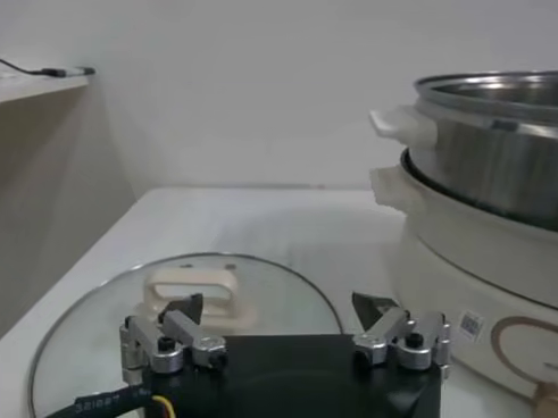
larger camera distance the knob near (190, 276) or the point at (177, 116): point at (177, 116)
spatial distance the point at (435, 19) to the knob near (190, 276) (cm): 55.6
farther one between the point at (276, 138) and the point at (40, 244): point at (40, 244)
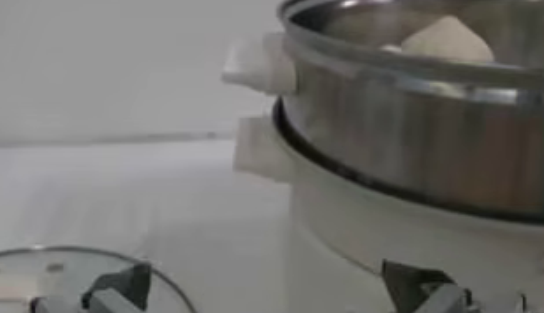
larger camera distance the point at (418, 141) or the point at (206, 18): point at (206, 18)
spatial distance the point at (131, 222) to the point at (217, 80) (cm): 24.0
farther one between the point at (395, 78) and the point at (217, 80): point at (217, 80)
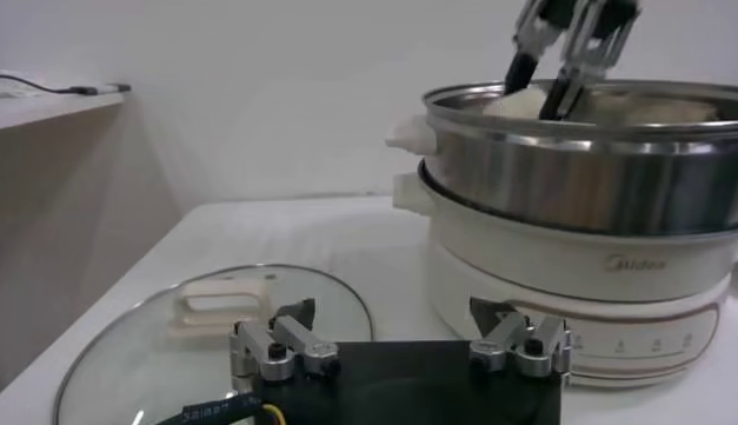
larger camera distance the lid near (146, 336) or the point at (27, 217): point at (27, 217)
spatial distance the point at (27, 217) to the lid near (146, 336) (cm): 62.0
farther one between the point at (343, 228) and the point at (93, 296): point at (93, 296)
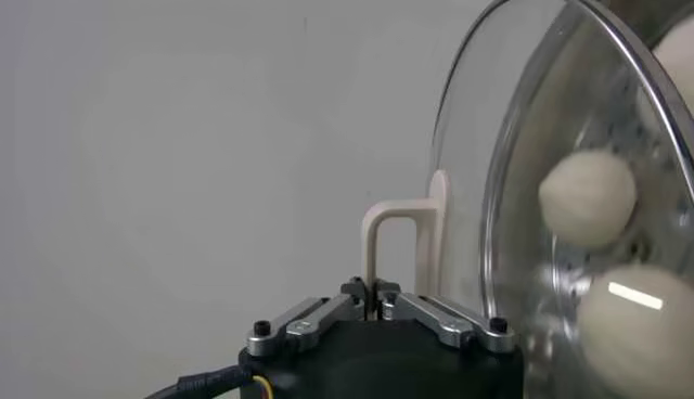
larger camera distance the point at (68, 91) or the point at (620, 197): point at (68, 91)
spatial distance the point at (98, 174) to the point at (163, 322) (cm): 26.4
farther one between the point at (600, 307) and the point at (195, 325): point at (195, 325)
